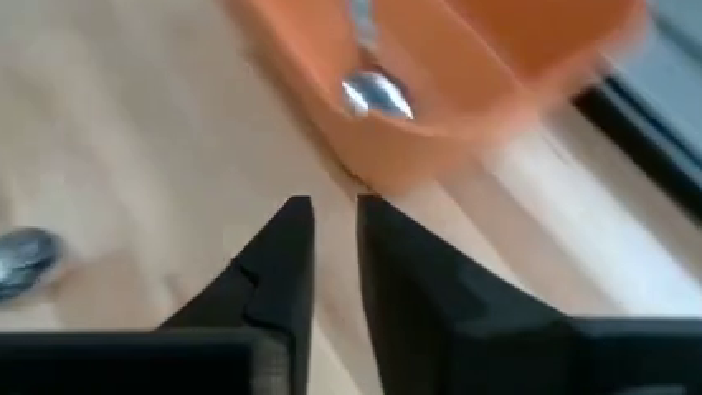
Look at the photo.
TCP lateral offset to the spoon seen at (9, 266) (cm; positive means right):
-12
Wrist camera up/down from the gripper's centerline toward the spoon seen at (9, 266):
down
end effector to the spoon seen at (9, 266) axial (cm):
9
